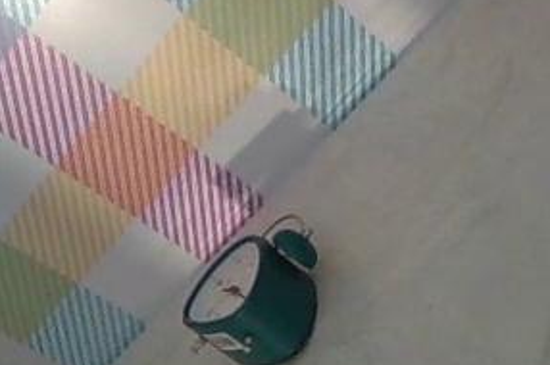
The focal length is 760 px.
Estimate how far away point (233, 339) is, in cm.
50.8
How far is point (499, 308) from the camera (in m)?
0.41
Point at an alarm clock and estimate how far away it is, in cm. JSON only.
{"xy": [252, 308], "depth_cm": 49.7}
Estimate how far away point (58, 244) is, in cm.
68.2
